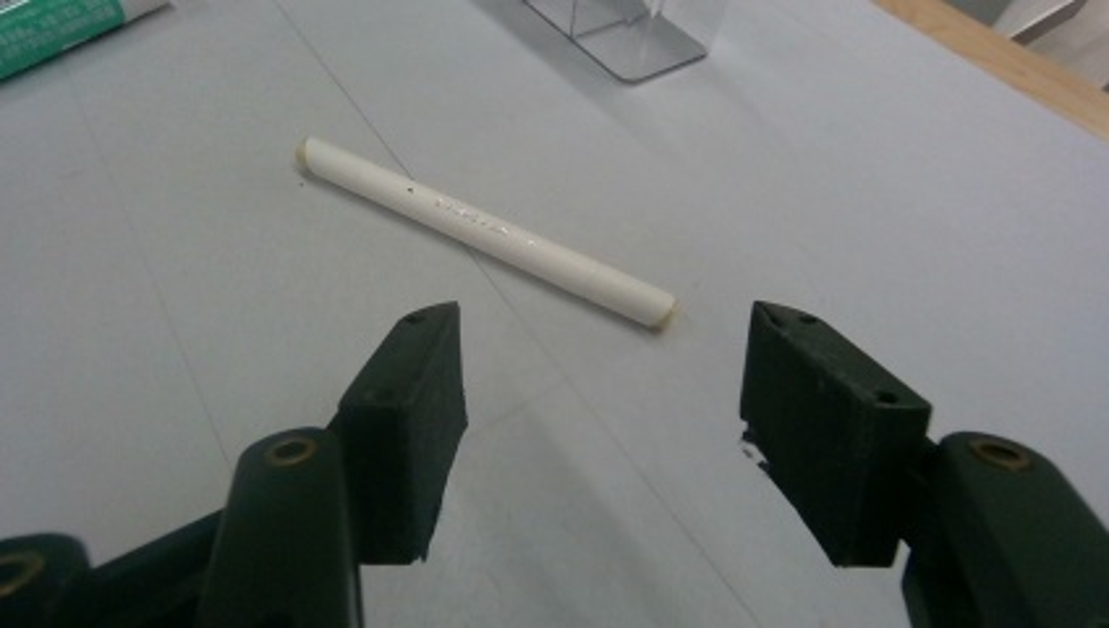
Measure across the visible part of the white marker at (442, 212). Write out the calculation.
Real span ≈ 14.4 cm
Endpoints: (298, 147), (669, 315)
Apparent span = √((669 − 298)² + (315 − 147)²) = 407 px
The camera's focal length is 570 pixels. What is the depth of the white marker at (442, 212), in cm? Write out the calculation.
Depth = focal length × real span / apparent span = 570 × 14.4 / 407 = 20.2 cm
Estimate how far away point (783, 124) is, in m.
0.258
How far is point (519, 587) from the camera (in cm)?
14.2
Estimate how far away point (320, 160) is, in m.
0.202
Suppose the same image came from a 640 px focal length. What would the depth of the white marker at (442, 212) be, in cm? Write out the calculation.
Depth = focal length × real span / apparent span = 640 × 14.4 / 407 = 22.6 cm
